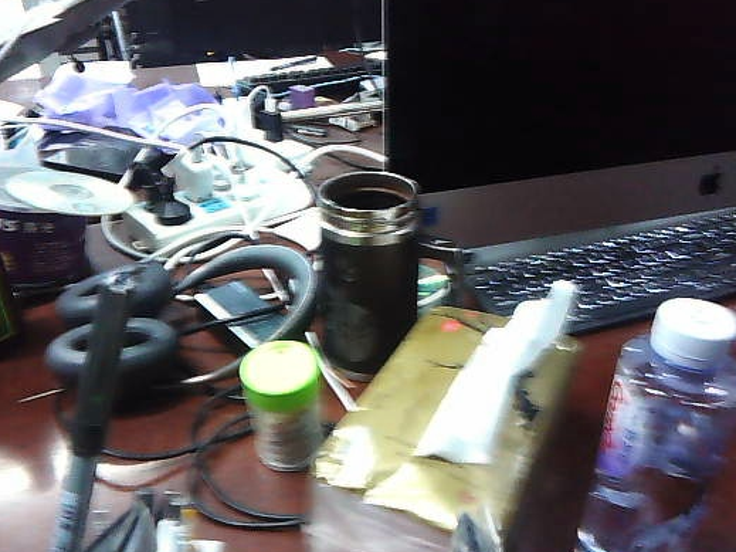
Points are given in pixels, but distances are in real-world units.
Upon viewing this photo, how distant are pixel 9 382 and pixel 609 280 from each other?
1.799ft

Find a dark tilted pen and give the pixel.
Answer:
(88, 430)

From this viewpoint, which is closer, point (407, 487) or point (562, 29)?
point (407, 487)

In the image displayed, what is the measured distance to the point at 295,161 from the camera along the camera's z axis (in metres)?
0.884

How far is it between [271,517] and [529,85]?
0.375 meters

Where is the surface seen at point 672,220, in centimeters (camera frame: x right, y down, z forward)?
(33.6, -6.1, 72.0)

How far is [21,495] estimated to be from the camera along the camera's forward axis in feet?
1.438

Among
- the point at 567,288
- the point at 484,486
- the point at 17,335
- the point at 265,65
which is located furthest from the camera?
the point at 265,65

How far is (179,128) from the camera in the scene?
89.9cm

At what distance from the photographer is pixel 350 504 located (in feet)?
1.090

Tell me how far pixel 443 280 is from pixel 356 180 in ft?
0.553

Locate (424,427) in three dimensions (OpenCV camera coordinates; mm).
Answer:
(31, 83, 355)

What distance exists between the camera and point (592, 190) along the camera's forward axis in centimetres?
58.9

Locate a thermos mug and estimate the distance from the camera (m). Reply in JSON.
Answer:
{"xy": [369, 277], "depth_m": 0.482}

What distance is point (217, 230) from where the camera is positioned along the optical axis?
71.4cm

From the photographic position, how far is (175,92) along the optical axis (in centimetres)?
96.2

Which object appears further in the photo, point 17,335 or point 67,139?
point 67,139

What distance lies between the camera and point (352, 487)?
33.0cm

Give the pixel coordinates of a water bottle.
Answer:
[657,446]

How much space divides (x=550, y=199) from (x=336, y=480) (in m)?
0.352
